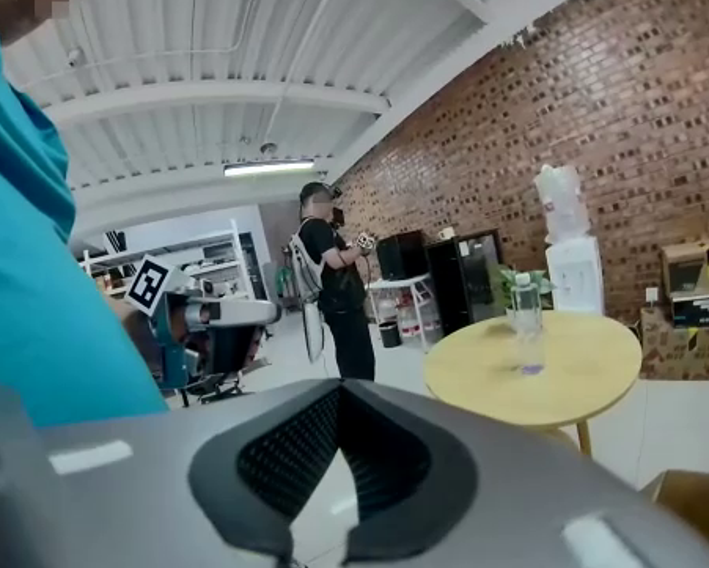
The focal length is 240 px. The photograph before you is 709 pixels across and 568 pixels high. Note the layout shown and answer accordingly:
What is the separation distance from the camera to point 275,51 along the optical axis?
1.702 m

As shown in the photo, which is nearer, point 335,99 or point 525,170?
point 525,170

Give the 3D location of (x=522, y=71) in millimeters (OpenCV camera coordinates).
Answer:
(1570, -1879, 1420)

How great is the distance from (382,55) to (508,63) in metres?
1.389

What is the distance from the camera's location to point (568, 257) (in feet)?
4.284

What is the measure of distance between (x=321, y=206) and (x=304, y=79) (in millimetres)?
1956

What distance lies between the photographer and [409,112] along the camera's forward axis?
2569 mm

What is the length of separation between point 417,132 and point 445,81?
2.362 feet

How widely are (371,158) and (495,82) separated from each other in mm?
2104

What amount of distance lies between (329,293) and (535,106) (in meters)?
2.399

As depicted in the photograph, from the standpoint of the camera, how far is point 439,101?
2.230m

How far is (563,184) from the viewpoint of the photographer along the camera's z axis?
126.5 cm

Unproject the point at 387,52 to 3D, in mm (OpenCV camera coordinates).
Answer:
(405, -2605, 1992)

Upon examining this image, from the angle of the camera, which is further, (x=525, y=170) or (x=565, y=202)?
(x=525, y=170)

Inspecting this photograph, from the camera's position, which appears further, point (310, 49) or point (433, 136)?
point (433, 136)

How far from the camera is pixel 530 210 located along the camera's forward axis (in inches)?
73.40

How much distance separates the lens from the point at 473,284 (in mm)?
2119

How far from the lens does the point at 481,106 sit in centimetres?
187.7

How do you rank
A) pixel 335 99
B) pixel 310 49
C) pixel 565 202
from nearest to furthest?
pixel 565 202 < pixel 310 49 < pixel 335 99

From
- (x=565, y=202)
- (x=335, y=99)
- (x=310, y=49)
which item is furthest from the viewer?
(x=335, y=99)

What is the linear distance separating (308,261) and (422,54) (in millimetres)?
2848

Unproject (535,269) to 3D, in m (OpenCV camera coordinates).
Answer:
(1.716, -0.101, 1.972)

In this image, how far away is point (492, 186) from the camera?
6.882 feet
